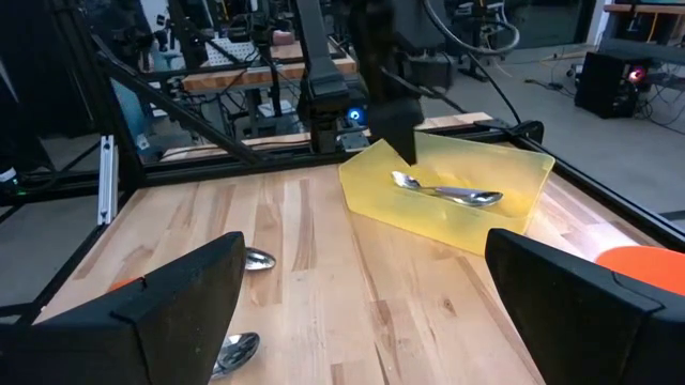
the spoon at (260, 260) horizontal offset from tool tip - left by 111 millimeters
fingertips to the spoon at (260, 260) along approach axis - 277 millimeters
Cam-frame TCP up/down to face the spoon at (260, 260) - down
